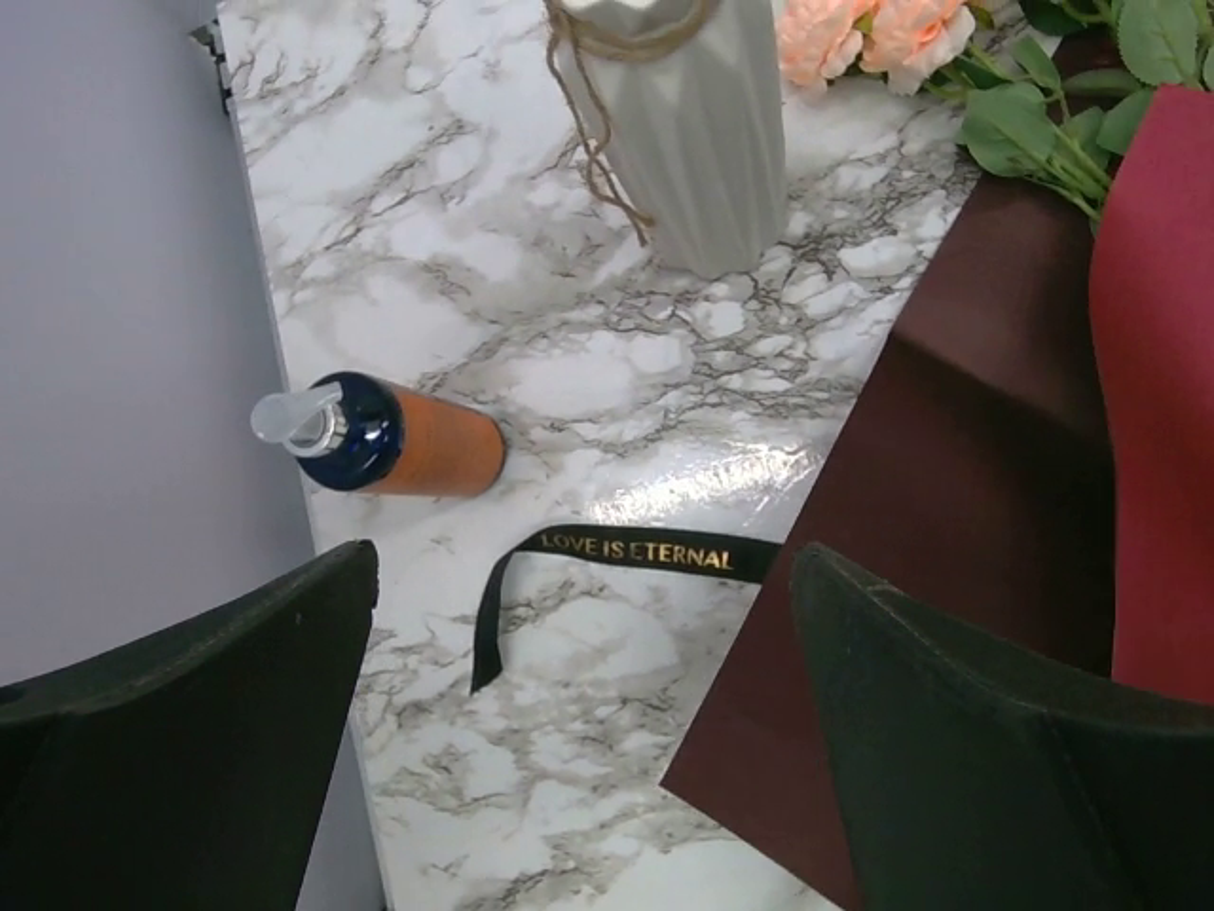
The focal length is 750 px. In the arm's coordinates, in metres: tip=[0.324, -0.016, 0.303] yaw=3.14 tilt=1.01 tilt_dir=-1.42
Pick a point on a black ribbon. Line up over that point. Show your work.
Black ribbon: pixel (735, 558)
Spot straight below the gripper: (721, 552)
Offset right in the picture ≈ 0.008 m
Offset up in the picture ≈ -0.004 m
Picture right, in the arm's axes = (cos(yaw), sin(yaw)) = (cos(3.14), sin(3.14)) = (-1.000, 0.002)
Picture up, in the arm's axes = (-sin(yaw), cos(yaw)) = (-0.002, -1.000)
Move = offset right · picture right + offset up · picture up = 0.008 · (-1.000, 0.002) + (-0.004) · (-0.002, -1.000) = (-0.008, 0.004) m
Goal = tip + move = (0.324, -0.016) + (-0.008, 0.004) = (0.316, -0.012) m
Length of the move = √((-0.008)² + 0.004²) = 0.009 m
Already lined up (within 0.02 m)? 0.009 < 0.02, so yes
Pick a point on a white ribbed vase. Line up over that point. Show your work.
White ribbed vase: pixel (697, 124)
Spot straight below the gripper: (721, 552)
Offset right in the picture ≈ 0.013 m (measured parallel to the ground, though from here the point appears left of the landing spot)
Offset up in the picture ≈ 0.153 m
Picture right, in the arm's axes = (cos(yaw), sin(yaw)) = (cos(3.14), sin(3.14)) = (-1.000, 0.002)
Picture up, in the arm's axes = (-sin(yaw), cos(yaw)) = (-0.002, -1.000)
Move = offset right · picture right + offset up · picture up = 0.013 · (-1.000, 0.002) + 0.153 · (-0.002, -1.000) = (-0.013, -0.153) m
Goal = tip + move = (0.324, -0.016) + (-0.013, -0.153) = (0.311, -0.169) m
Length of the move = √((-0.013)² + (-0.153)²) = 0.154 m
Already lined up (within 0.02 m)? 0.154 ≥ 0.02, so no
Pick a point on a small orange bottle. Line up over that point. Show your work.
Small orange bottle: pixel (365, 435)
Spot straight below the gripper: (721, 552)
Offset right in the picture ≈ -0.140 m
Offset up in the picture ≈ 0.052 m
Picture right, in the arm's axes = (cos(yaw), sin(yaw)) = (cos(3.14), sin(3.14)) = (-1.000, 0.002)
Picture up, in the arm's axes = (-sin(yaw), cos(yaw)) = (-0.002, -1.000)
Move = offset right · picture right + offset up · picture up = -0.140 · (-1.000, 0.002) + 0.052 · (-0.002, -1.000) = (0.140, -0.052) m
Goal = tip + move = (0.324, -0.016) + (0.140, -0.052) = (0.464, -0.068) m
Length of the move = √(0.140² + (-0.052)²) = 0.149 m
Already lined up (within 0.02 m)? 0.149 ≥ 0.02, so no
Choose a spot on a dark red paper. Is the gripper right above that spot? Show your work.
Dark red paper: pixel (1152, 264)
Spot straight below the gripper: (721, 552)
Offset right in the picture ≈ 0.202 m
Offset up in the picture ≈ 0.127 m
Picture right, in the arm's axes = (cos(yaw), sin(yaw)) = (cos(3.14), sin(3.14)) = (-1.000, 0.002)
Picture up, in the arm's axes = (-sin(yaw), cos(yaw)) = (-0.002, -1.000)
Move = offset right · picture right + offset up · picture up = 0.202 · (-1.000, 0.002) + 0.127 · (-0.002, -1.000) = (-0.202, -0.127) m
Goal = tip + move = (0.324, -0.016) + (-0.202, -0.127) = (0.122, -0.143) m
Length of the move = √((-0.202)² + (-0.127)²) = 0.239 m
Lined up (within 0.02 m)? 0.239 ≥ 0.02, so no
